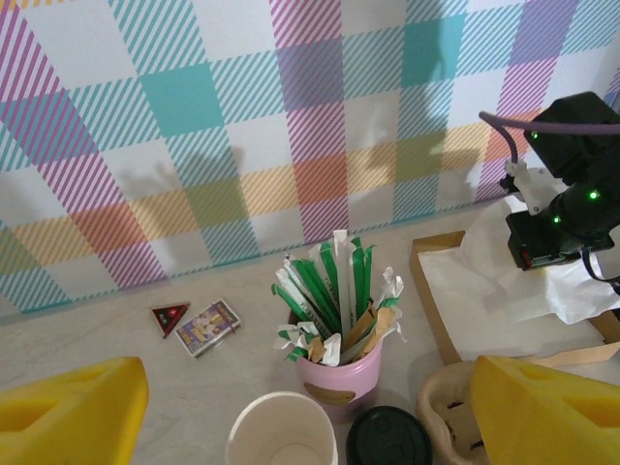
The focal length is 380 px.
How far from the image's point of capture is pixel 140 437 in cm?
48.8

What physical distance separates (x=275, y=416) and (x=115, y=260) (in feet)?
1.433

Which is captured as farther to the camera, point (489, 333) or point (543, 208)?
point (489, 333)

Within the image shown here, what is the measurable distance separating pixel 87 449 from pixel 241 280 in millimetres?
594

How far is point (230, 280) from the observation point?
2.173ft

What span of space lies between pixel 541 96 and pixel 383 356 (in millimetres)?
503

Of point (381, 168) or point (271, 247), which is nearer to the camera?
point (381, 168)

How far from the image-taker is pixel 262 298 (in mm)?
626

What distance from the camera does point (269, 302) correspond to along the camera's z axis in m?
0.619

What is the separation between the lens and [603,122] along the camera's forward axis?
35.0cm

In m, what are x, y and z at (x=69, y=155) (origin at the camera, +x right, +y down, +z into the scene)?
(-0.319, -0.106, 0.511)

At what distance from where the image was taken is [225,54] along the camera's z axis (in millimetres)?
473

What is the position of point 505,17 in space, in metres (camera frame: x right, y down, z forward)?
(0.281, -0.302, 0.527)

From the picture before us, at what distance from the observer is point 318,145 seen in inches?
23.35

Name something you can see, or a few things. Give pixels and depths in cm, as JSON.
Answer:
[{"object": "lidless white paper cup", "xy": [283, 442], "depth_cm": 38.9}]

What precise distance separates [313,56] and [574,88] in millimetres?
466

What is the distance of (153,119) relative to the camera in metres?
0.507

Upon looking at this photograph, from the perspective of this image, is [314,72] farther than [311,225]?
No
